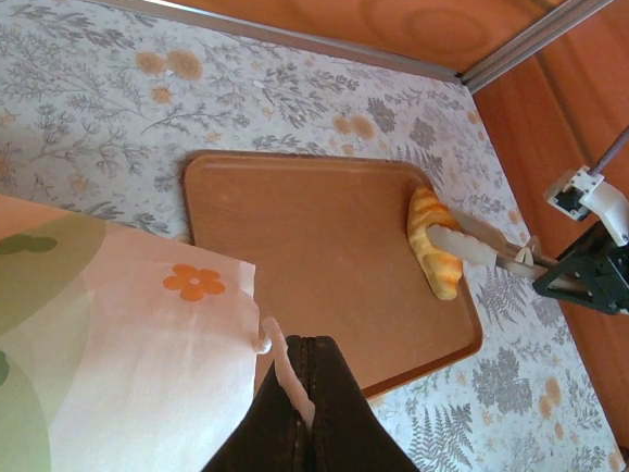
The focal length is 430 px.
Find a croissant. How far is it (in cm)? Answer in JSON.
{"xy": [442, 268], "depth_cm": 53.9}
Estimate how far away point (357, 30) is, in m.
0.673
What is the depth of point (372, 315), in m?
0.479
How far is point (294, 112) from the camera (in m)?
0.540
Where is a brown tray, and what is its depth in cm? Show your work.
Location: (318, 222)
Edges: (291, 155), (378, 393)
Apparent size = √((378 - 291)² + (393 - 155)²) = 253 px
True size ≈ 27.7 cm
Depth = focal length × true size / apparent size = 430 × 27.7 / 253 = 47.1 cm
